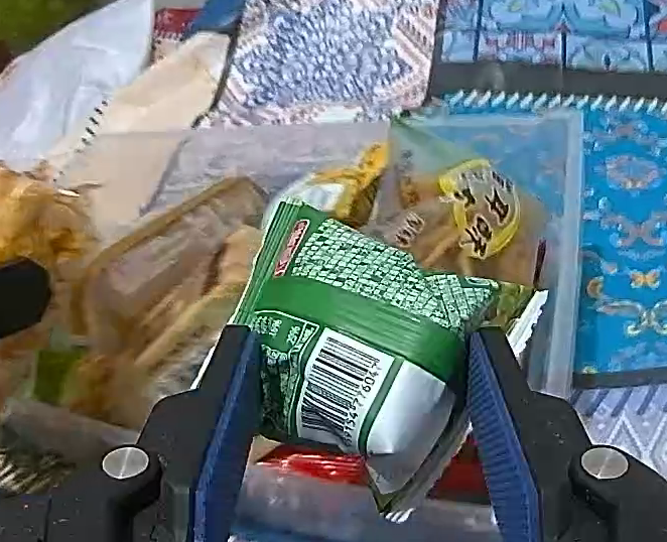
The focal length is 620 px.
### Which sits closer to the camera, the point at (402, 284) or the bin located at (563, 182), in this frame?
point at (402, 284)

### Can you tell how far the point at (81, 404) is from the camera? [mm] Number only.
192

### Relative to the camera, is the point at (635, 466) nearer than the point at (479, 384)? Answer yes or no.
Yes

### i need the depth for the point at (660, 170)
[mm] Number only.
300

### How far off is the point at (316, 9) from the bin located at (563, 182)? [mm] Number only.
349

